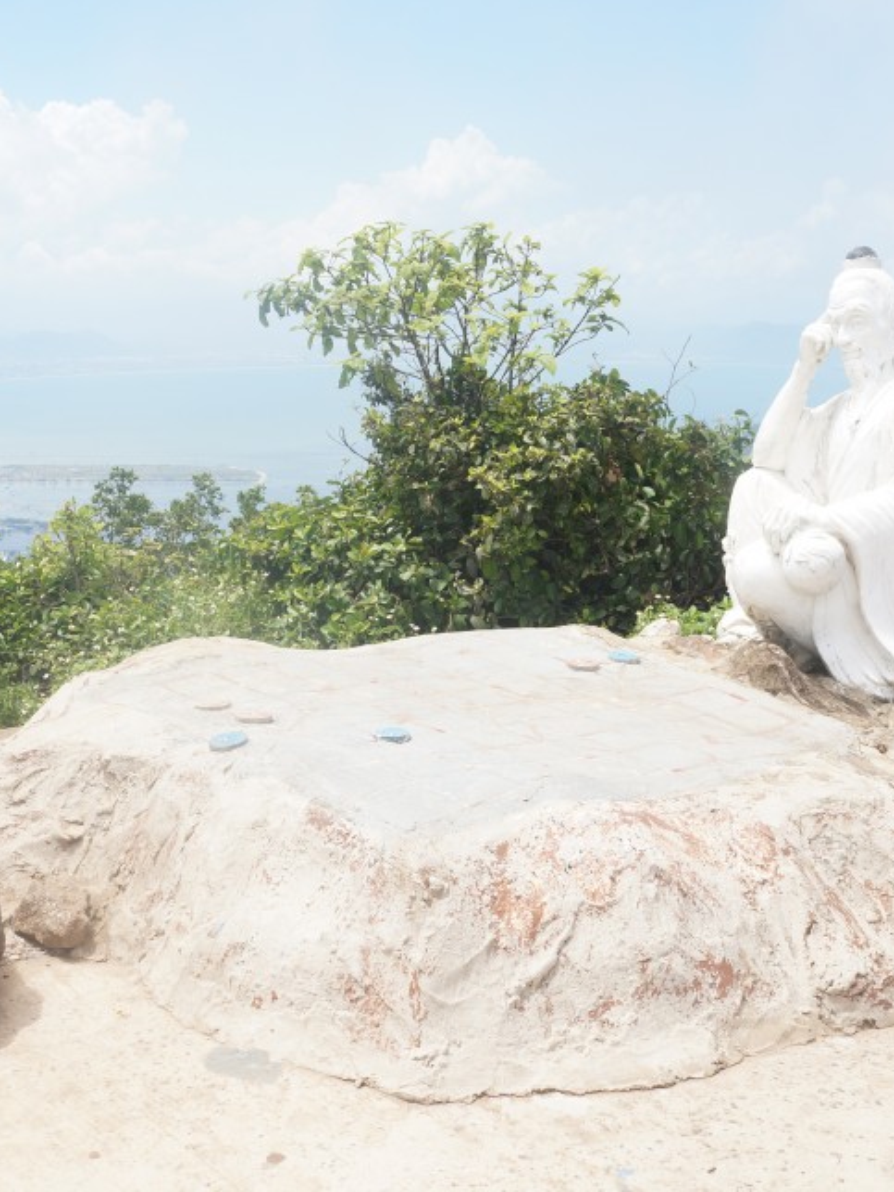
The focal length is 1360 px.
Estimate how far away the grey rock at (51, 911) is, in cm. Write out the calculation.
Opposite edges: (7, 918), (94, 918)
Physical span ≈ 31.8 cm
Span in the image = 94 − 7 = 87 px
Depth = focal length × physical span / span in the image = 1360 × 31.8 / 87 = 497.1 cm
